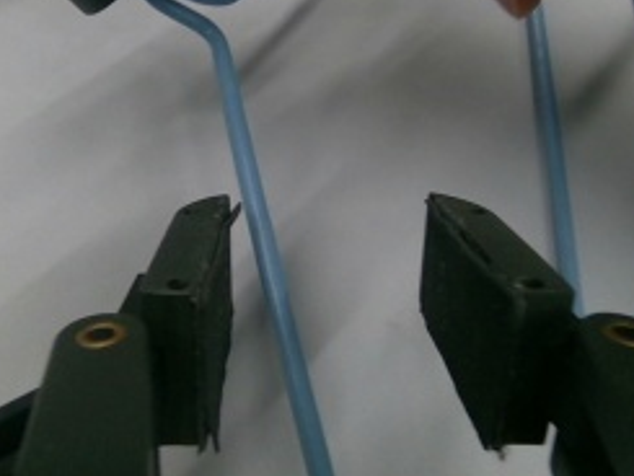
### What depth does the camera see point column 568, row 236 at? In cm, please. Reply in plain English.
Point column 568, row 236 appears at a camera distance of 15.3 centimetres.

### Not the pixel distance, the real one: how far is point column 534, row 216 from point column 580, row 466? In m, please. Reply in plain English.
A string stretched from point column 534, row 216 to point column 580, row 466 would measure 0.095 metres.

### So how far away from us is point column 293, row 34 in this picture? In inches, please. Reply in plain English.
The camera sees point column 293, row 34 at a depth of 6.6 inches.

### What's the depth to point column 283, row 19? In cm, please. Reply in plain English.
From the lens, point column 283, row 19 is about 17.0 centimetres away.

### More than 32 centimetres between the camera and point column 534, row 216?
No

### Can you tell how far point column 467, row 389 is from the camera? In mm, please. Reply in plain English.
Point column 467, row 389 sits 88 millimetres from the camera.

